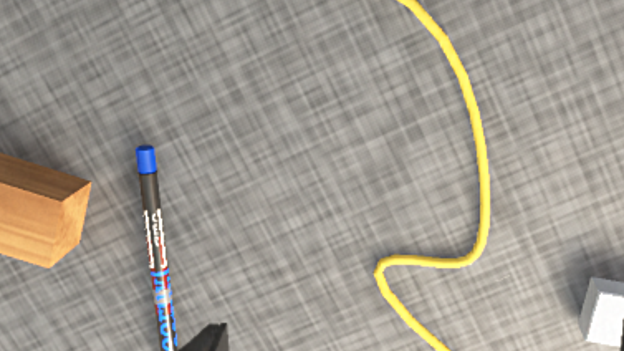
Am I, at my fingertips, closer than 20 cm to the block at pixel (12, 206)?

nope

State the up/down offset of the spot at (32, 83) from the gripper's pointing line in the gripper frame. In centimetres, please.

up: 2.2

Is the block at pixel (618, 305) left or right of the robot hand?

right

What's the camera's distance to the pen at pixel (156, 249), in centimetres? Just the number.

34.0

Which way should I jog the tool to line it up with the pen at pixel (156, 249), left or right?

left

